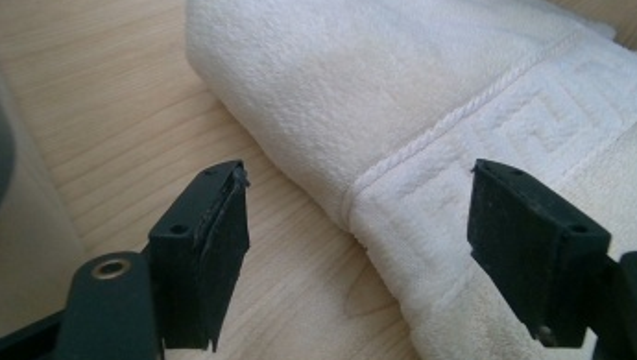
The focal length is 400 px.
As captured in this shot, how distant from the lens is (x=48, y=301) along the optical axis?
0.099 metres

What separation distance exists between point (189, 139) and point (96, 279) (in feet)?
0.444

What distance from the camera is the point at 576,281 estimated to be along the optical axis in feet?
0.229

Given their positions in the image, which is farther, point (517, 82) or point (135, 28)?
point (135, 28)

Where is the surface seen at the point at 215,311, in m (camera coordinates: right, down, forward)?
(-0.020, 0.025, 0.077)

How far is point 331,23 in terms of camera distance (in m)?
0.154

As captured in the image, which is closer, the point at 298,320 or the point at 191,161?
the point at 298,320

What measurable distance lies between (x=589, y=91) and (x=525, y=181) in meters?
0.115

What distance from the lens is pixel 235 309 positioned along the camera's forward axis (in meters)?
0.150

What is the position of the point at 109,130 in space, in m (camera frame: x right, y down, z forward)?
(-0.100, -0.024, 0.191)

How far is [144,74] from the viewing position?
0.212m

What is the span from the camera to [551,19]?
7.40 inches

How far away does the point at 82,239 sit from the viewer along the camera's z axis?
0.161 m

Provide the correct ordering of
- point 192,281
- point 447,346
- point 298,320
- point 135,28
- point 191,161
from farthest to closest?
point 135,28
point 191,161
point 298,320
point 447,346
point 192,281

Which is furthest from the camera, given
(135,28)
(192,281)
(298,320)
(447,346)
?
(135,28)

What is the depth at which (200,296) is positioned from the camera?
2.80 inches

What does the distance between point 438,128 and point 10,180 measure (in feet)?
0.401

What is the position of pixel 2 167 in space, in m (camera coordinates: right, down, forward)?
(-0.066, -0.003, 0.083)

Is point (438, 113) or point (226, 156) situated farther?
point (226, 156)

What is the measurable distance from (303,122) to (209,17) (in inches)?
2.70

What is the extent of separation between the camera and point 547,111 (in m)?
0.158

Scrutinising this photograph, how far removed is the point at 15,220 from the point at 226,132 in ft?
0.345

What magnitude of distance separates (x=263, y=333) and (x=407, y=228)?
2.55 inches
